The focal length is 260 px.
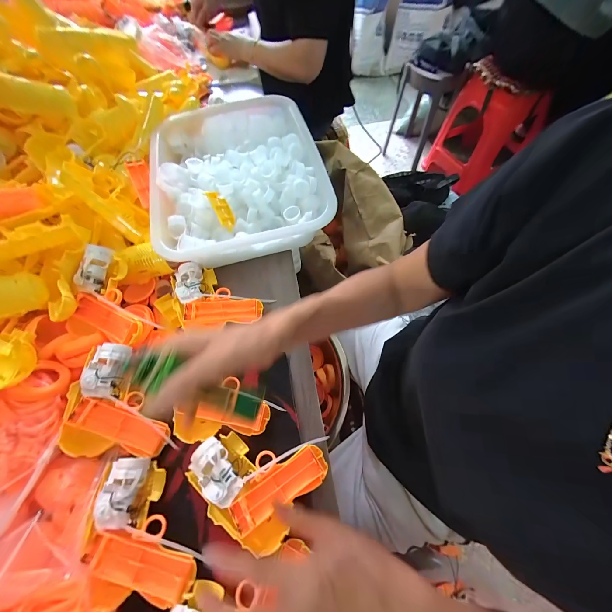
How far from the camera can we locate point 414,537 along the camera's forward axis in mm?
397

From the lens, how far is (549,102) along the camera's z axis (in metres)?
1.01

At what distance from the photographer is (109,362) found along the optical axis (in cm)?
34.7

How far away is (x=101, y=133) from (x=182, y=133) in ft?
0.46

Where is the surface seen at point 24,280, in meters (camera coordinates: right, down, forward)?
(-0.377, -0.034, 0.350)

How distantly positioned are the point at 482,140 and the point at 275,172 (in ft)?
4.06

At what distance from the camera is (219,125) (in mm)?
544

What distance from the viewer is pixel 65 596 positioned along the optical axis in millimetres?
242

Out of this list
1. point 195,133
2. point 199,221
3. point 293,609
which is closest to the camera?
point 293,609

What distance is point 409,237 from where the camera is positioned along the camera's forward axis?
0.73m

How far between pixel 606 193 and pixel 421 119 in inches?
73.02

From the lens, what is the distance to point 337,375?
0.59 metres

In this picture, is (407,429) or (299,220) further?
(299,220)

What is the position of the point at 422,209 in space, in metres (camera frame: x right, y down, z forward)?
(0.351, -0.292, 0.789)

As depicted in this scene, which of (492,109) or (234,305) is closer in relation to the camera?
(234,305)

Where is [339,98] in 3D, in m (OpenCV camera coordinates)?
(0.111, -0.698, 0.880)

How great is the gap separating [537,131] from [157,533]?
6.107ft

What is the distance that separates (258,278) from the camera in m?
0.47

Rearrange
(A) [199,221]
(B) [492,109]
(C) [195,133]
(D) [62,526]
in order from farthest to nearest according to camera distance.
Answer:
1. (B) [492,109]
2. (C) [195,133]
3. (A) [199,221]
4. (D) [62,526]

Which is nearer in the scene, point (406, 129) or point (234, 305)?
point (234, 305)

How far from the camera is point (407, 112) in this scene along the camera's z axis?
1534 millimetres

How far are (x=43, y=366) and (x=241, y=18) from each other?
4.000ft

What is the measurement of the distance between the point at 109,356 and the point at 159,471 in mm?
162
